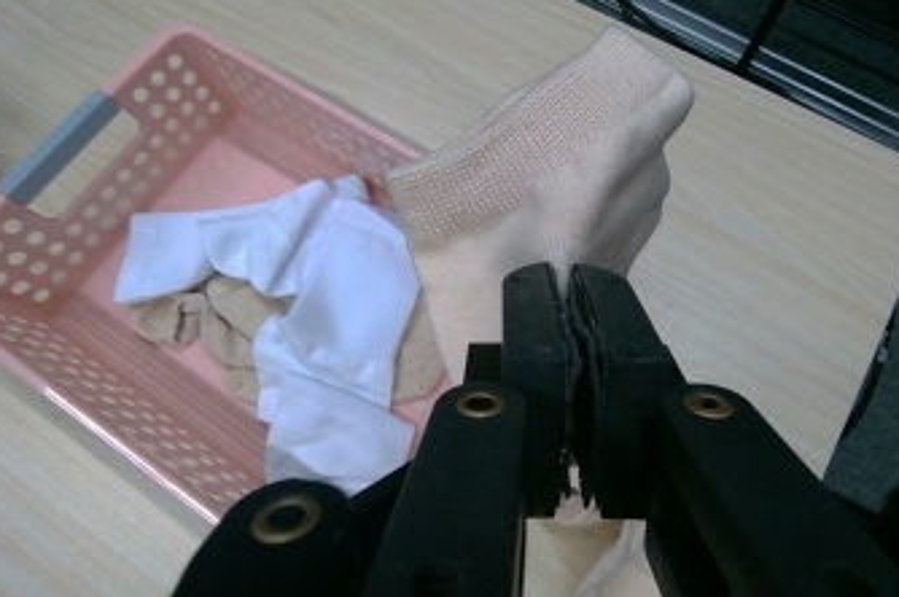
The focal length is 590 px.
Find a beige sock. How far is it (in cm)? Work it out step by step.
Location: (542, 189)
Edges: (422, 279), (689, 102)
Apparent size = √((689 − 422)² + (279 − 102)²) = 320 px
Real size ≈ 7.9 cm
Depth = focal length × real size ÷ apparent size = 590 × 7.9 ÷ 320 = 14.6 cm
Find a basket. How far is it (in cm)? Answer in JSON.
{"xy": [240, 135], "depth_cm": 42.4}
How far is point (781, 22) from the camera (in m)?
1.254
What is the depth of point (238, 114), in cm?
42.7
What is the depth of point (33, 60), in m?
0.455
